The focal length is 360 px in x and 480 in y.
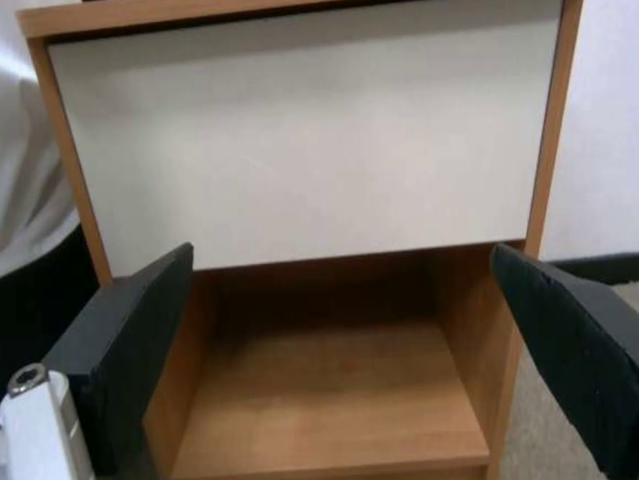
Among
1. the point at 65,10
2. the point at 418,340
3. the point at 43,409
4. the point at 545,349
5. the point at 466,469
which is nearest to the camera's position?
the point at 43,409

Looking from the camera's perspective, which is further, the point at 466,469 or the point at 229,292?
the point at 229,292

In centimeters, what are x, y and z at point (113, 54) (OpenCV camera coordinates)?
(-13.4, -9.0, 22.9)

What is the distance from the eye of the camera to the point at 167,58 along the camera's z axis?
230 mm

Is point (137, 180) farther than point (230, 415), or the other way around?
point (230, 415)

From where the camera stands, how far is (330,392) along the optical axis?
49.8 centimetres

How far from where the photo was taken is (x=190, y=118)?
24.6 cm

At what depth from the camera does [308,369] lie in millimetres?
533

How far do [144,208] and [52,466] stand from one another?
236mm

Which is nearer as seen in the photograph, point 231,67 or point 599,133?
point 231,67

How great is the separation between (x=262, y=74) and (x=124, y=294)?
17.1cm

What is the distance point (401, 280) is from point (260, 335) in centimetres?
26.5

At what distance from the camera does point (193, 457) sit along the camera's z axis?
1.446 feet

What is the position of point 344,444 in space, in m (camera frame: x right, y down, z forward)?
(0.031, 0.187, 0.439)

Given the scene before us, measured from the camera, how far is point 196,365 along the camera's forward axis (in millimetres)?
518

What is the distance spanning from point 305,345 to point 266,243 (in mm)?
309

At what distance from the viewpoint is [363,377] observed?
1.685ft

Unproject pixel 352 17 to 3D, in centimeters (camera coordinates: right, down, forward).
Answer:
(2.0, -10.3, 22.5)

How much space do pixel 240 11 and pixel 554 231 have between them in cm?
63.2

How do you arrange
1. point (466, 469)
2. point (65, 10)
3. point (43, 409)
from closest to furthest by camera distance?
point (43, 409)
point (65, 10)
point (466, 469)

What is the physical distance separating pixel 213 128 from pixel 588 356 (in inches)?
9.00

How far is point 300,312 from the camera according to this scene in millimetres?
627

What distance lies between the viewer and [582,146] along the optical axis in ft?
1.937
